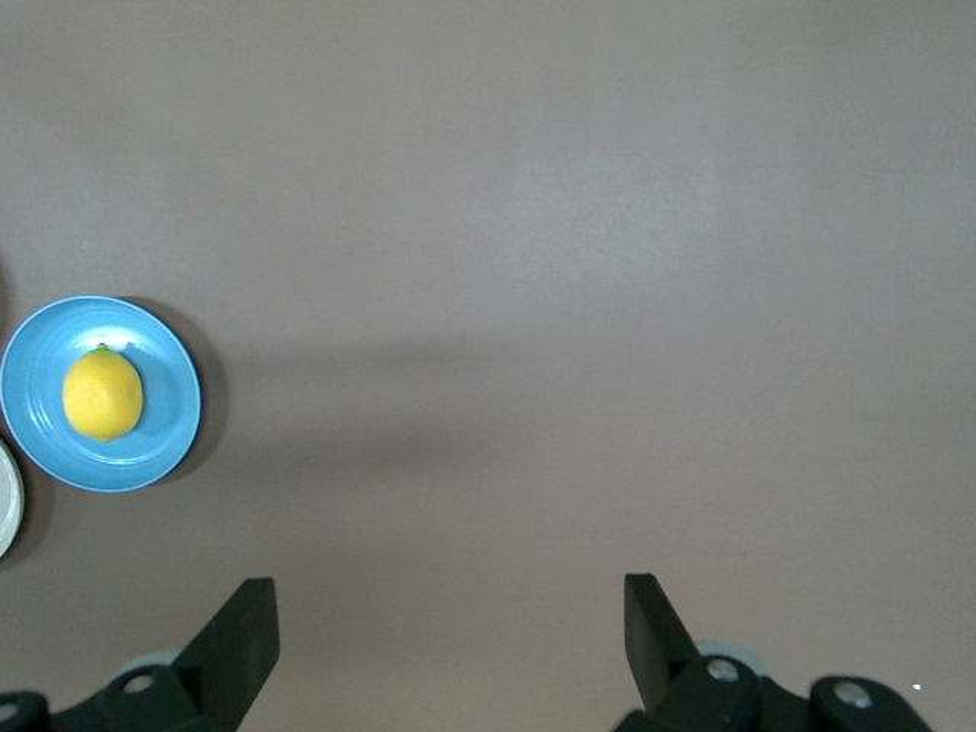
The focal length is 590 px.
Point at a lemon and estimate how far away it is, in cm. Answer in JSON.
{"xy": [102, 388], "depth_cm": 55.7}
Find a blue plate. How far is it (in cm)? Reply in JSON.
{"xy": [66, 328], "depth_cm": 59.1}
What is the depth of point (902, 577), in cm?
62.4
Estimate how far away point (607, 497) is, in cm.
61.6
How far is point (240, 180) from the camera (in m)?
0.572
